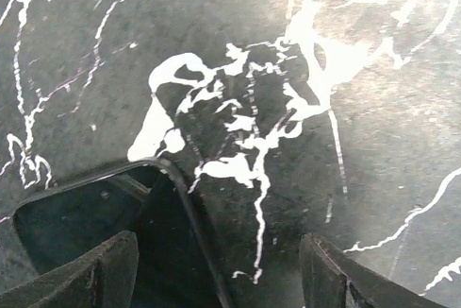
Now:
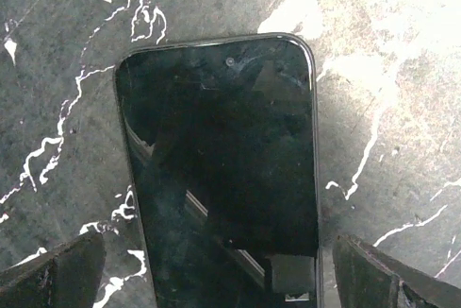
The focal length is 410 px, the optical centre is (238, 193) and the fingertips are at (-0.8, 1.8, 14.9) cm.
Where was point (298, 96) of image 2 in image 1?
[174, 210]
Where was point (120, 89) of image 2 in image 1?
[21, 236]
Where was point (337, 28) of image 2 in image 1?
[197, 138]
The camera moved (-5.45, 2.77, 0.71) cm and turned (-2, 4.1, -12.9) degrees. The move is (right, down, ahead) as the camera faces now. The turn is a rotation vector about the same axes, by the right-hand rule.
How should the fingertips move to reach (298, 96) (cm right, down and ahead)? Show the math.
In image 1: (174, 210)
Lens distortion: small
Without the rotation = (174, 210) rotated by (2, -4.1, 12.9) degrees = (143, 178)
Shift in x = 143 - 298 = -155 px
Pixels from centre = 143 - 238 = -95 px
Depth = (focal length × move right - pixels from centre × move ahead) / shift = (410 × (-5.45) - (-95) × 0.71) / (-155) = (-2234.5 - (-67.45)) / (-155) = -2167.05 / (-155) = 14.0 cm
Right of the camera = (x - centre x) × depth / focal length = (298 - 238) × 14.0 / 410 = 2.0 cm
Down from the camera = (y - centre y) × depth / focal length = (96 - 193) × 14.0 / 410 = -3.3 cm
Offset = (right, down, depth) - fingertips = (2.0, -3.3, 14.0) - (-0.8, 1.8, 14.9) = (2.8, -5.1, -0.9) cm
Is that point where the fingertips would close? no
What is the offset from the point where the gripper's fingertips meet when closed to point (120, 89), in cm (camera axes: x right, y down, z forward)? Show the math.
In image 1: (21, 236)
Lens distortion: small
Without the rotation = (21, 236) rotated by (2, -4.1, 12.9) degrees = (-20, 168)
Shift in x = -20 - 120 = -140 px
Pixels from centre = -20 - 238 = -258 px
Depth = (focal length × move right - pixels from centre × move ahead) / shift = (410 × (-5.45) - (-258) × 0.71) / (-140) = (-2234.5 - (-183.18)) / (-140) = -2051.32 / (-140) = 14.7 cm
Right of the camera = (x - centre x) × depth / focal length = (120 - 238) × 14.7 / 410 = -4.2 cm
Down from the camera = (y - centre y) × depth / focal length = (89 - 193) × 14.7 / 410 = -3.7 cm
Offset = (right, down, depth) - fingertips = (-4.2, -3.7, 14.7) - (-0.8, 1.8, 14.9) = (-3.4, -5.5, -0.2) cm
Is that point where the fingertips would close? no
